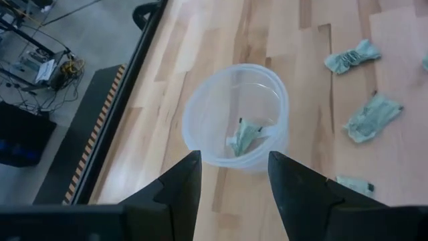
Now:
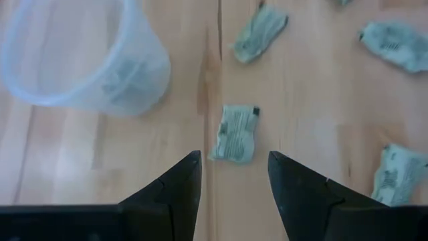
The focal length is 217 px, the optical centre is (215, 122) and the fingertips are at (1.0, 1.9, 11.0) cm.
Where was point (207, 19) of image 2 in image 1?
[319, 100]
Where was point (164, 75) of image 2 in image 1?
[284, 144]
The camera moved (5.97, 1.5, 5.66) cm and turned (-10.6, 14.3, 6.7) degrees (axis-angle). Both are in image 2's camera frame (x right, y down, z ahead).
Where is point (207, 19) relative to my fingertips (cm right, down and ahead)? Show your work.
Match in image 1: (319, 100)
Lens distortion: small
Corrected for the turn = (319, 100) rotated by (10.6, -14.3, -6.7) degrees = (256, 53)
Parallax in x = 256 - 207 = 49 px
Pixels from centre = 256 - 215 = 41 px
Depth = (focal length * move right - pixels from centre * move ahead) / parallax = (217 * 5.97 - 41 * 5.66) / 49 = (1295.49 - 232.06) / 49 = 1063.43 / 49 = 21.7 cm
Right of the camera = (x - centre x) * depth / focal length = (207 - 215) * 21.7 / 217 = -0.8 cm
Down from the camera = (y - centre y) * depth / focal length = (19 - 122) * 21.7 / 217 = -10.3 cm
From the fingertips = (right, down, depth) - fingertips = (-0.8, -10.3, 21.7) - (1.0, 1.9, 11.0) = (-1.8, -12.2, 10.7) cm
Between the fingers? no
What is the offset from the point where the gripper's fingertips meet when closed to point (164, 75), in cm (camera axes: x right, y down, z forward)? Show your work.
Match in image 1: (284, 144)
Lens distortion: small
Corrected for the turn = (284, 144) rotated by (10.6, -14.3, -6.7) degrees = (227, 99)
Parallax in x = 227 - 164 = 63 px
Pixels from centre = 227 - 215 = 12 px
Depth = (focal length * move right - pixels from centre * move ahead) / parallax = (217 * 5.97 - 12 * 5.66) / 63 = (1295.49 - 67.92) / 63 = 1227.57 / 63 = 19.5 cm
Right of the camera = (x - centre x) * depth / focal length = (164 - 215) * 19.5 / 217 = -4.6 cm
Down from the camera = (y - centre y) * depth / focal length = (75 - 122) * 19.5 / 217 = -4.2 cm
From the fingertips = (right, down, depth) - fingertips = (-4.6, -4.2, 19.5) - (1.0, 1.9, 11.0) = (-5.6, -6.1, 8.5) cm
Between the fingers? no
